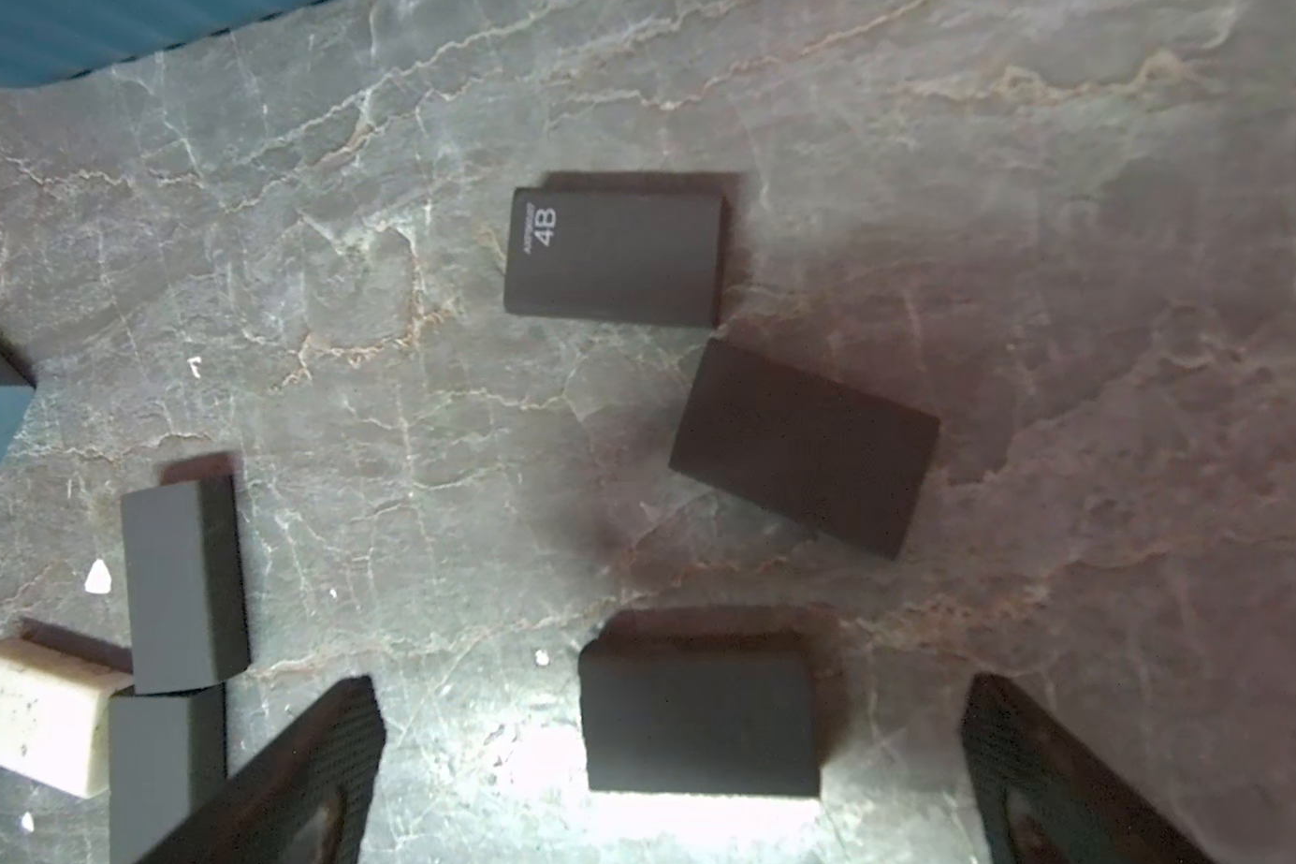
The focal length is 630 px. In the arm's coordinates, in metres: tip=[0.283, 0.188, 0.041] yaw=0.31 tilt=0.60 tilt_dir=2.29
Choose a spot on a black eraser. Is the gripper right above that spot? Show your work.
Black eraser: pixel (696, 715)
Where the gripper would land: (706, 664)
Error right in the image ≈ -0.002 m
Error up in the image ≈ -0.010 m
Image right, in the arm's axes = (cos(yaw), sin(yaw)) = (cos(0.31), sin(0.31)) = (0.952, 0.305)
Image up, in the arm's axes = (-sin(yaw), cos(yaw)) = (-0.305, 0.952)
Move = error right · image right + error up · image up = -0.002 · (0.952, 0.305) + (-0.010) · (-0.305, 0.952) = (0.001, -0.010) m
New position = tip + move = (0.283, 0.188) + (0.001, -0.010) = (0.284, 0.178) m
Distance to move = √(0.001² + (-0.010)²) = 0.010 m
Lined up (within 0.02 m)? 0.010 < 0.02, so yes
